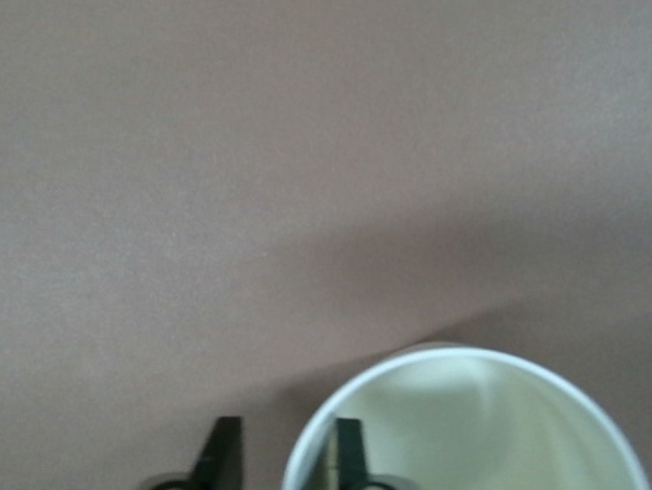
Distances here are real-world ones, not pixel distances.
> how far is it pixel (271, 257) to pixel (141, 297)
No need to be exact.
About 49 mm, straight-line.
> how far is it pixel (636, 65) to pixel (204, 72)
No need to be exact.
About 153 mm, straight-line.
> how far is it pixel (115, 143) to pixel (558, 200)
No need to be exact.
About 159 mm, straight-line.
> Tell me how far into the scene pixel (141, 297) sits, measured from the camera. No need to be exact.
It's about 202 mm away.
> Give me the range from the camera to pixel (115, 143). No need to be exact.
203 mm or so.
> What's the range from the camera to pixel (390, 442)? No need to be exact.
Roughly 187 mm.
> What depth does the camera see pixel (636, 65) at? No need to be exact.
Pixel (636, 65) sits about 200 mm away.
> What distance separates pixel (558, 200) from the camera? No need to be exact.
It's roughly 200 mm from the lens.
